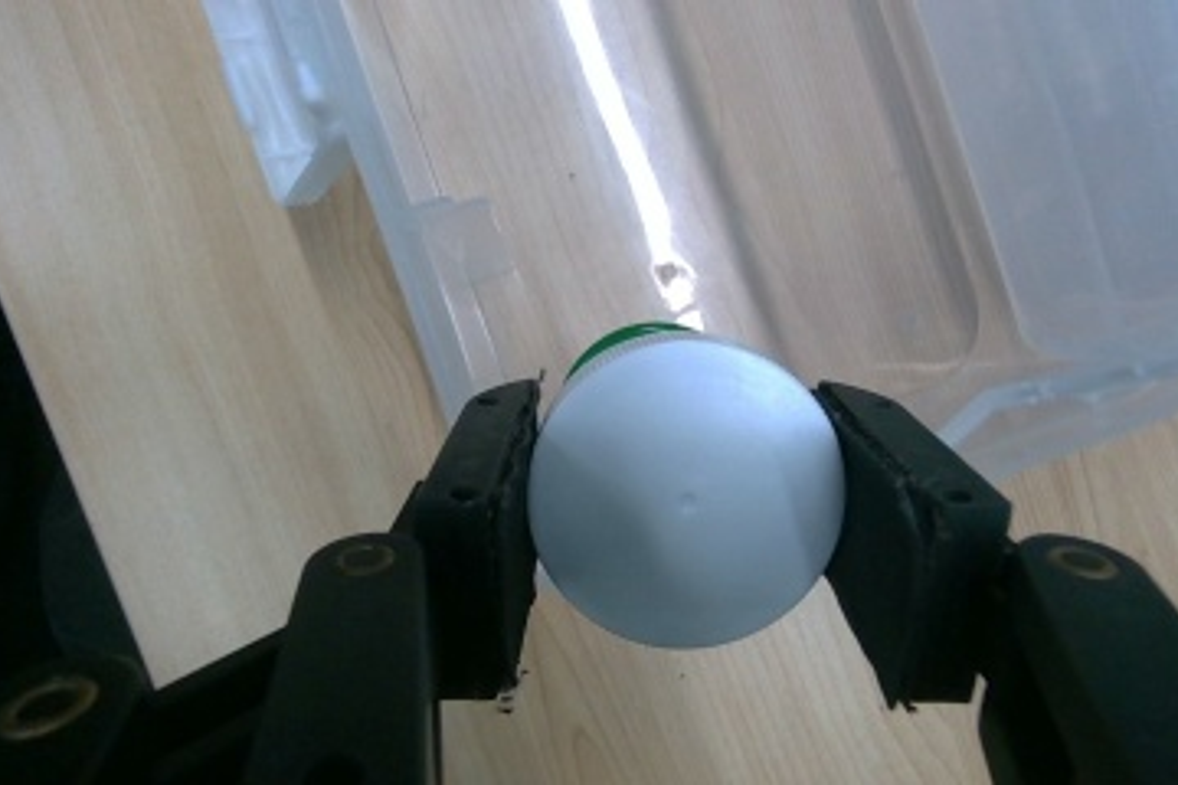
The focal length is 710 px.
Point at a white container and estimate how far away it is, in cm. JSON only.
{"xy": [960, 197], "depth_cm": 26.4}
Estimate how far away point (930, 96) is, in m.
0.263
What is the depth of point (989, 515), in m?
0.068
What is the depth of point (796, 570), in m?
0.084
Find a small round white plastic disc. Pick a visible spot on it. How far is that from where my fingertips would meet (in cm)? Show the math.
Where the fingertips would meet: pixel (670, 433), depth: about 11.2 cm
Small round white plastic disc: pixel (685, 482), depth: about 8.2 cm
Ahead = object depth - fingertip depth = 8.2 - 11.2 = -3.0 cm
Right of the fingertips: about -0.1 cm
Down from the fingertips: about 0.4 cm
Distance = sqrt(ahead^2 + right^2 + down^2) = sqrt((-3.0)^2 + (-0.1)^2 + 0.4^2) = 3.0 cm
